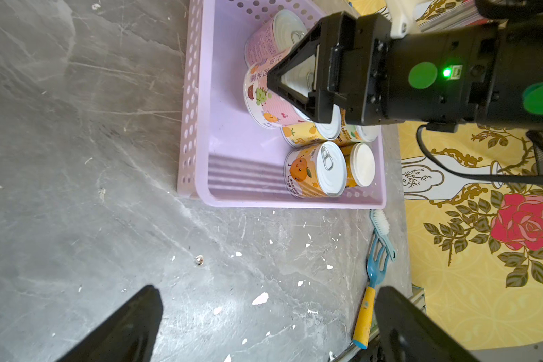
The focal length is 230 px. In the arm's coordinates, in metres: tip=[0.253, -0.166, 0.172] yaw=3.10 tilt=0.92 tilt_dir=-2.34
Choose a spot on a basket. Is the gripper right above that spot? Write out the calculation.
Basket: pixel (233, 153)
Spot straight below the gripper: (150, 249)
Offset right in the picture ≈ 0.091 m
Offset up in the picture ≈ 0.102 m
Picture right, in the arm's axes = (cos(yaw), sin(yaw)) = (cos(3.10), sin(3.10)) = (-0.999, 0.042)
Picture up, in the arm's axes = (-sin(yaw), cos(yaw)) = (-0.042, -0.999)
Move = offset right × picture right + offset up × picture up = 0.091 × (-0.999, 0.042) + 0.102 × (-0.042, -0.999) = (-0.095, -0.098) m
Goal = tip + move = (0.253, -0.166) + (-0.095, -0.098) = (0.158, -0.264) m
Length of the move = √((-0.095)² + (-0.098)²) = 0.136 m
Lined up (within 0.02 m)? 0.136 ≥ 0.02, so no
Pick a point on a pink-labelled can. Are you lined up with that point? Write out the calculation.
Pink-labelled can: pixel (282, 32)
Spot straight below the gripper: (150, 249)
Offset right in the picture ≈ 0.124 m
Offset up in the picture ≈ 0.247 m
Picture right, in the arm's axes = (cos(yaw), sin(yaw)) = (cos(3.10), sin(3.10)) = (-0.999, 0.042)
Picture up, in the arm's axes = (-sin(yaw), cos(yaw)) = (-0.042, -0.999)
Move = offset right × picture right + offset up × picture up = 0.124 × (-0.999, 0.042) + 0.247 × (-0.042, -0.999) = (-0.134, -0.242) m
Goal = tip + move = (0.253, -0.166) + (-0.134, -0.242) = (0.119, -0.408) m
Length of the move = √((-0.134)² + (-0.242)²) = 0.277 m
Lined up (within 0.02 m)? 0.277 ≥ 0.02, so no
